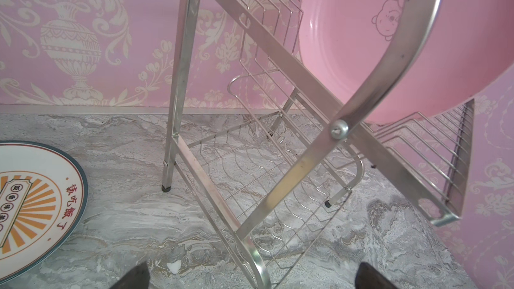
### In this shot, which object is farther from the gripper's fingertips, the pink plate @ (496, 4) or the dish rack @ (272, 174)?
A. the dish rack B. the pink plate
A

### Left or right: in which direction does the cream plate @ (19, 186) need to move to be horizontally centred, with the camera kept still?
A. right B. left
A

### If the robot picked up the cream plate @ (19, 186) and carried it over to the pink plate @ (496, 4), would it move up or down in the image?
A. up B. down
A

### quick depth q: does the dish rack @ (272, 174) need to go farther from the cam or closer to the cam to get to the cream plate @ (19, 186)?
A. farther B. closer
B

